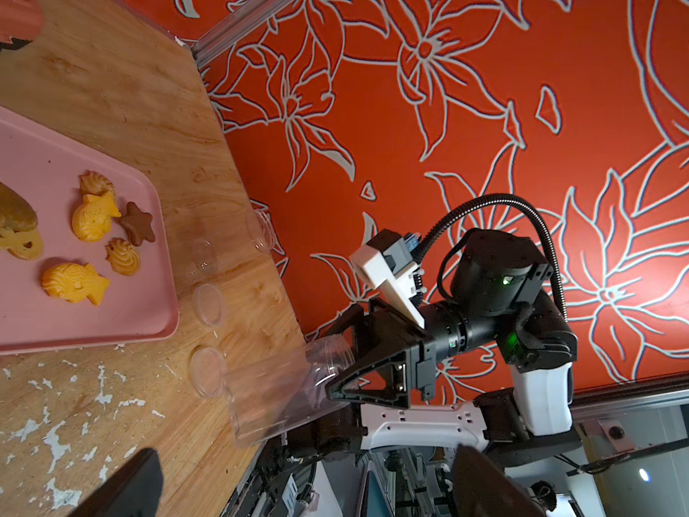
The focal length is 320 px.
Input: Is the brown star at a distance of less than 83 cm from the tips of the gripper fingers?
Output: yes
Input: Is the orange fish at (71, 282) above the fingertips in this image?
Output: Yes.
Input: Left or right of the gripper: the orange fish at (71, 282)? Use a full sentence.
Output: The orange fish at (71, 282) lies to the gripper's left.
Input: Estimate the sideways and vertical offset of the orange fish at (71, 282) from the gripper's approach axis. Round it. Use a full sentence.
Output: The in-plane displacement from the gripper axis to the orange fish at (71, 282) amounts to 22 cm to the left and 5 cm down.
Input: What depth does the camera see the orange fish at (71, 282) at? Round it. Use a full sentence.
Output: As far as I can tell, the orange fish at (71, 282) is 31 cm from the camera.
